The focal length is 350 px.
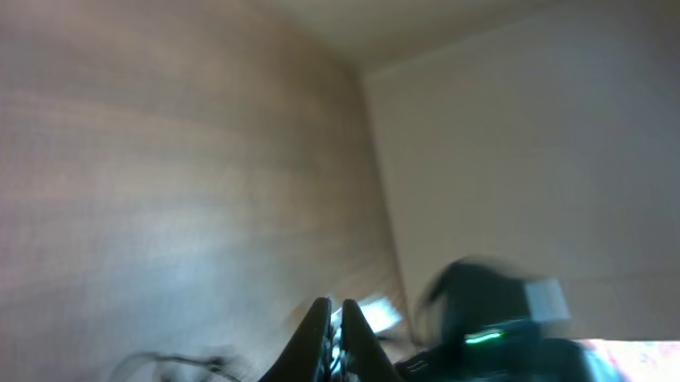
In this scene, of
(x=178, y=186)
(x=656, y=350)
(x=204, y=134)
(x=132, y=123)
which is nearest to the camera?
(x=132, y=123)

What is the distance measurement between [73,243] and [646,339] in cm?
103.4

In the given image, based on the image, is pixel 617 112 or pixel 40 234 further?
pixel 617 112

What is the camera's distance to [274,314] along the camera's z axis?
44.5cm

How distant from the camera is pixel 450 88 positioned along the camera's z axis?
87.8 centimetres

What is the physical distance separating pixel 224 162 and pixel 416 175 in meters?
0.62

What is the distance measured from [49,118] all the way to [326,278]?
0.42 metres

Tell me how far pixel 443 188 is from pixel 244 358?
2.175 feet

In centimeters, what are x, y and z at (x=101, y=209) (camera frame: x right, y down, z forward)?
(-19.3, 1.5, 27.8)

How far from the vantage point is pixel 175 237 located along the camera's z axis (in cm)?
33.4

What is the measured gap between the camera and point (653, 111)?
0.71 metres

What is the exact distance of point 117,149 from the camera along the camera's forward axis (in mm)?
297

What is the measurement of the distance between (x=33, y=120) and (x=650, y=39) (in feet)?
3.34

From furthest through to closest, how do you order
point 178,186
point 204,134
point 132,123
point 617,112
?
point 617,112
point 204,134
point 178,186
point 132,123

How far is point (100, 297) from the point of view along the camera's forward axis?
26.6 centimetres

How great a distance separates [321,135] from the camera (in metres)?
0.65

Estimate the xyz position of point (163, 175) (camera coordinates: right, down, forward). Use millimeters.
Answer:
(-171, -15, 333)

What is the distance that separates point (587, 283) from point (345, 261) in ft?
1.88

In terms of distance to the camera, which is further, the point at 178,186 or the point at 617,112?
the point at 617,112

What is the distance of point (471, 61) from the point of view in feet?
2.80

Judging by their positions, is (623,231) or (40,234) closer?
(40,234)

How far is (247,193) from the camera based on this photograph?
0.44m

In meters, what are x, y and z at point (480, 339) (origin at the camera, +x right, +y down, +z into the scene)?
(0.075, 0.080, 0.184)
